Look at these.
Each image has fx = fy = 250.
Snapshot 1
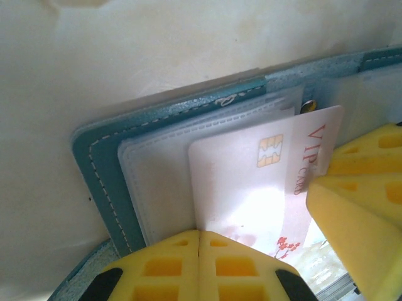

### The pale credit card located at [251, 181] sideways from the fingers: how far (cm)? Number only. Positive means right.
1.8

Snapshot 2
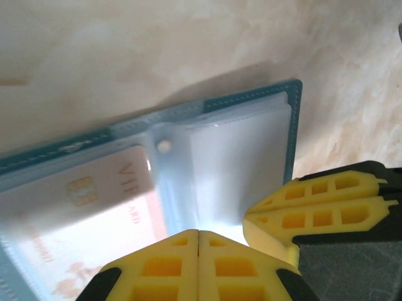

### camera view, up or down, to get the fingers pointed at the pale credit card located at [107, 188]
up

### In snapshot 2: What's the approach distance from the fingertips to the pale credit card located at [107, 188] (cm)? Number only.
1.2

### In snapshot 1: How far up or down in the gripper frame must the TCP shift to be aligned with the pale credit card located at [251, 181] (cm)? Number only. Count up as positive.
2.6

